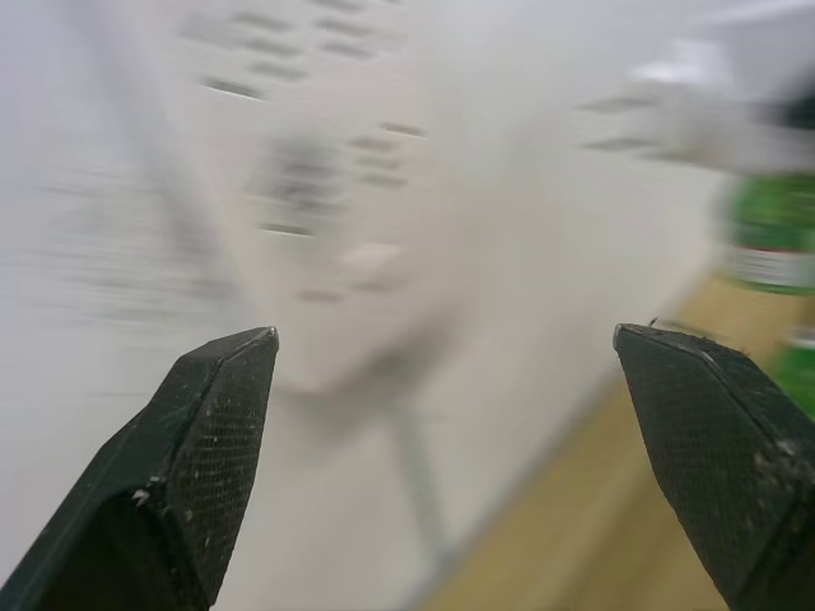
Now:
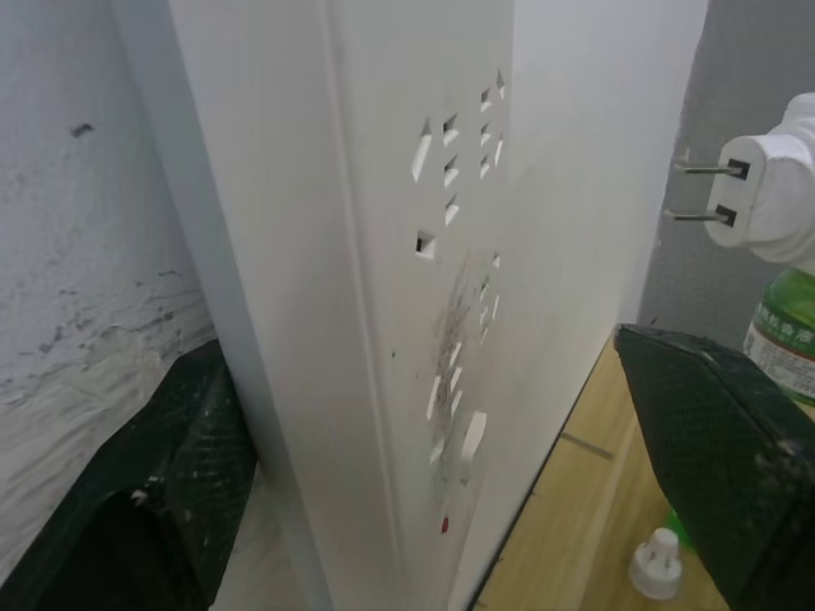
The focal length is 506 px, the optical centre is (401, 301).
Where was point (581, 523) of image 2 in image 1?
hidden
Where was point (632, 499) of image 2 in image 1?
hidden
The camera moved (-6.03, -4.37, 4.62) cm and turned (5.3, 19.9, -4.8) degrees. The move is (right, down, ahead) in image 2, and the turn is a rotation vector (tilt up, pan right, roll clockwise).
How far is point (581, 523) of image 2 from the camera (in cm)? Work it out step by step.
Same point in image 1: hidden, so can't triangulate
Depth by eye ≈ 35.5 cm
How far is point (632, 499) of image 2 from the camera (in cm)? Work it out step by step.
Same point in image 1: hidden, so can't triangulate
Depth by eye ≈ 36.9 cm
